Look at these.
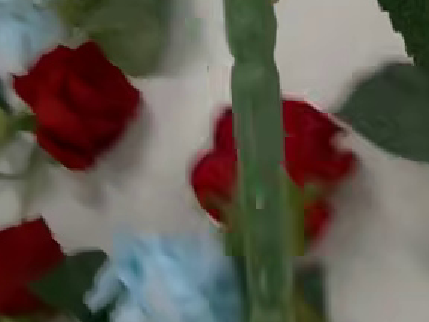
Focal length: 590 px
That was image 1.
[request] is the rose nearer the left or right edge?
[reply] left
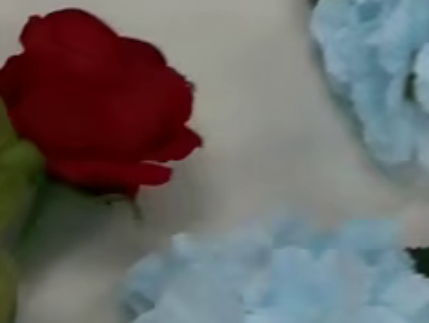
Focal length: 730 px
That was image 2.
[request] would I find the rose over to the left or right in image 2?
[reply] left
